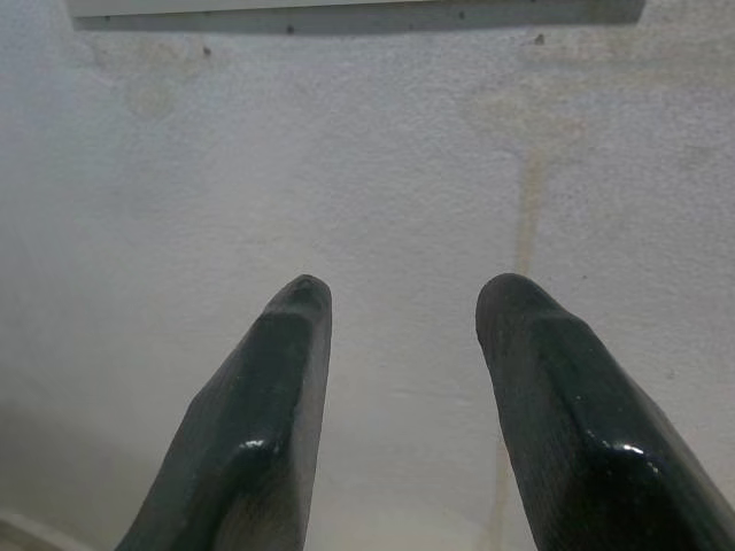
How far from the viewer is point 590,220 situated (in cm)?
21.3

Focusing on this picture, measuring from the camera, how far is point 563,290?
23.4 centimetres

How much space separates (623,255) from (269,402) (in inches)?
8.05

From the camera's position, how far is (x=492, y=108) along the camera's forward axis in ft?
0.672

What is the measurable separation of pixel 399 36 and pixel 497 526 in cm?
32.9

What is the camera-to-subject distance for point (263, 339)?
71mm

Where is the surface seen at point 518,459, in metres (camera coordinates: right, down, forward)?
(0.026, 0.033, 0.080)

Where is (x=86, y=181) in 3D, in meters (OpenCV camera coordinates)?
(-0.203, -0.065, 0.330)

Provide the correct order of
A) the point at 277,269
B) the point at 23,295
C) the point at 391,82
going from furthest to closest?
1. the point at 23,295
2. the point at 277,269
3. the point at 391,82

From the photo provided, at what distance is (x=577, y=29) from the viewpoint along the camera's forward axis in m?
0.179

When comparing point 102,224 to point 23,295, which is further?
point 23,295

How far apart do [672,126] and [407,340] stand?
17.3cm

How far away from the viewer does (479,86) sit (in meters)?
0.203

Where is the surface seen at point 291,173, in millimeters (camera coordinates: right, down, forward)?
(-44, -55, 260)

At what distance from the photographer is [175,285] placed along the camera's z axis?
34.6 centimetres

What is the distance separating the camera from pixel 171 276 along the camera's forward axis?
34.3 cm

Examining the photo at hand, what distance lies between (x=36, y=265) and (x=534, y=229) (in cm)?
42.5

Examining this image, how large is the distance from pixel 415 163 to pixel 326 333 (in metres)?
0.160

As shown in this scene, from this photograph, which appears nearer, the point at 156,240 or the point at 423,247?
the point at 423,247

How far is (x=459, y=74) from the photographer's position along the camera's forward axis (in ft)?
0.666

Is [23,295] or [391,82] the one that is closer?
[391,82]

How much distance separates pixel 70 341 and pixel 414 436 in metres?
0.354

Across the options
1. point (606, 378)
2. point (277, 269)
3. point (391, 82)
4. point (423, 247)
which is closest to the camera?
point (606, 378)
